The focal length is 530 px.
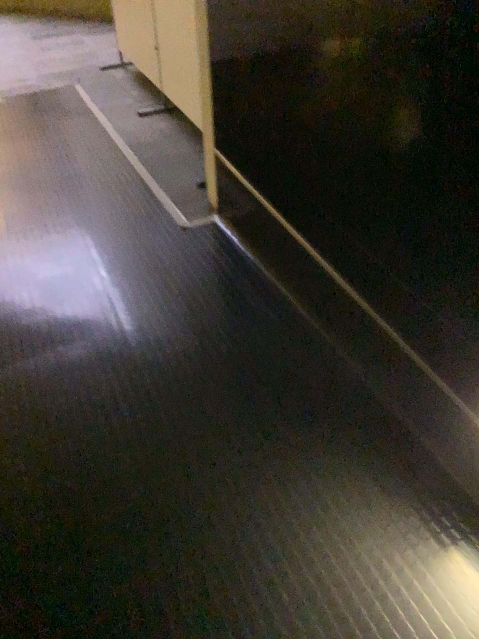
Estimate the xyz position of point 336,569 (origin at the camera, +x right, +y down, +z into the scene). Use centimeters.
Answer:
(23, 59, 124)

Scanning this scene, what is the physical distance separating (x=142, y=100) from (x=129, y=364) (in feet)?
10.2

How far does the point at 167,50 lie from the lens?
11.5 ft

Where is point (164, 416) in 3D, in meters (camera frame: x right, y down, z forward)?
(-0.23, 0.32, 1.63)

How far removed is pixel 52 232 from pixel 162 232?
0.53 m

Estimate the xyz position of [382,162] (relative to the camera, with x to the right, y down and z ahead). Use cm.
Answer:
(35, -37, 130)

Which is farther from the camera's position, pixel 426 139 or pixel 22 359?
pixel 22 359

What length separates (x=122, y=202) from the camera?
278 cm

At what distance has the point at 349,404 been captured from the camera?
1641mm

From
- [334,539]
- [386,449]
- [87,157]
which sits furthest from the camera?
[87,157]

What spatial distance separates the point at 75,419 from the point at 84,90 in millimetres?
3620

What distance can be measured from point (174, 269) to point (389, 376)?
107cm

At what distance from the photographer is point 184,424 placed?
1607 mm

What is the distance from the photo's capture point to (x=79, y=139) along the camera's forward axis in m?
3.63

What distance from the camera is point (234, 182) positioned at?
7.46ft

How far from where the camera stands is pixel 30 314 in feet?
6.70

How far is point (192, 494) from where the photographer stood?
142 centimetres

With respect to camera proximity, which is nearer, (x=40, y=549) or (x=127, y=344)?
(x=40, y=549)

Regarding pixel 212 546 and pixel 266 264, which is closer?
pixel 212 546

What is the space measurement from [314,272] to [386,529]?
844 mm

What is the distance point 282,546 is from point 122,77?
14.5 feet

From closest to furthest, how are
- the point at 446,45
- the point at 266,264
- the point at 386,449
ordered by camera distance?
the point at 446,45 < the point at 386,449 < the point at 266,264

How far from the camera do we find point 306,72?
150 centimetres
